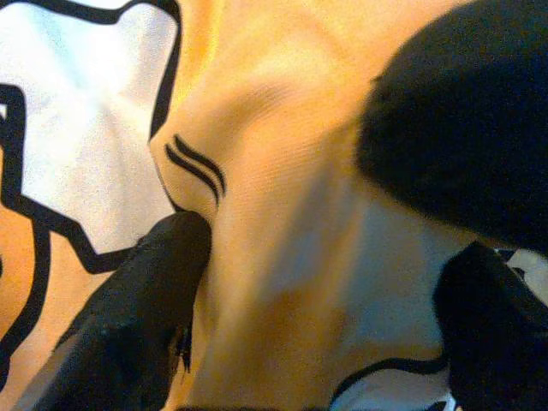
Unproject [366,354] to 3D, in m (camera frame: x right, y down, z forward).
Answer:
(0.020, 0.033, 0.079)

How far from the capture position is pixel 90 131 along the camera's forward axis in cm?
10.8

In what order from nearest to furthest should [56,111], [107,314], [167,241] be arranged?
[107,314] < [167,241] < [56,111]

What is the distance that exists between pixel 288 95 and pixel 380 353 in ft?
0.195

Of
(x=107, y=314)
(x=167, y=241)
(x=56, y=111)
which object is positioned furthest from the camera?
(x=56, y=111)

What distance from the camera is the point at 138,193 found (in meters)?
0.113

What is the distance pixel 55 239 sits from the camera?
0.358 ft

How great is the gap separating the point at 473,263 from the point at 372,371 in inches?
1.33

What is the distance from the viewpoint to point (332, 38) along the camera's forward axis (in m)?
0.065

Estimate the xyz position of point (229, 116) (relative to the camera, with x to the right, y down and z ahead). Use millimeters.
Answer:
(-10, -20, 76)

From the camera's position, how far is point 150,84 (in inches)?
4.45

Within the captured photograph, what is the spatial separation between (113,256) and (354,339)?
0.079m

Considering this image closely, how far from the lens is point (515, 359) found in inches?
2.45

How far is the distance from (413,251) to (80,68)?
0.365 ft

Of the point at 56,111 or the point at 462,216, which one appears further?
the point at 56,111

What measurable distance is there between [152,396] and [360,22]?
8.0 cm

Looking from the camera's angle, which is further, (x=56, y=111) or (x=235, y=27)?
(x=56, y=111)

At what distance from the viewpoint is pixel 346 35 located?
0.208 feet

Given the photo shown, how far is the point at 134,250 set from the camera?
0.256ft

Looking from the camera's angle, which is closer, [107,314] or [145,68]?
[107,314]

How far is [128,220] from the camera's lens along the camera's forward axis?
4.43 inches

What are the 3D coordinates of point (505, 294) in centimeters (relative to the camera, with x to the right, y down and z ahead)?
(4.2, 1.6, 6.5)

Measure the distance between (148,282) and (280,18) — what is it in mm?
59
